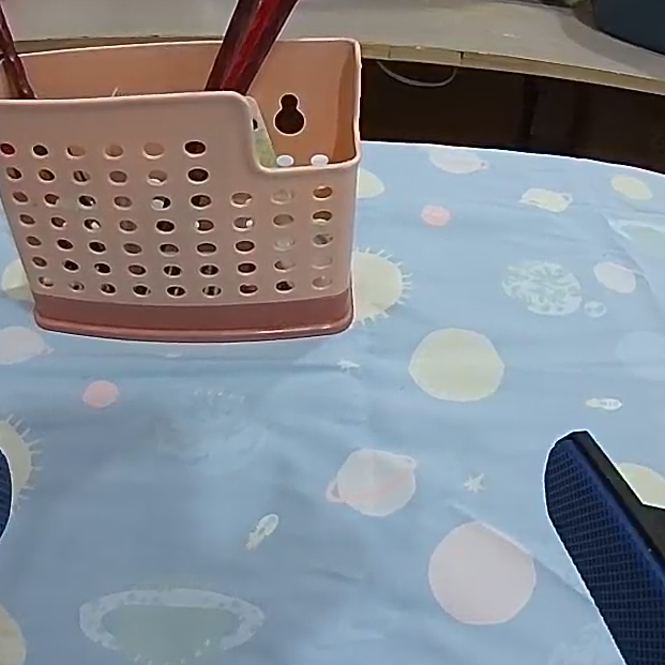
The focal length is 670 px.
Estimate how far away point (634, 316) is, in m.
0.368
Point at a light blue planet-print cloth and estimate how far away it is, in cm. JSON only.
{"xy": [277, 655], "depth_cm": 22.8}
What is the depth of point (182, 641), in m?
0.233
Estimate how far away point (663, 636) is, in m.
0.062
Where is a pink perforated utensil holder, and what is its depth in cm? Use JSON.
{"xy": [141, 206], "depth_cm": 31.4}
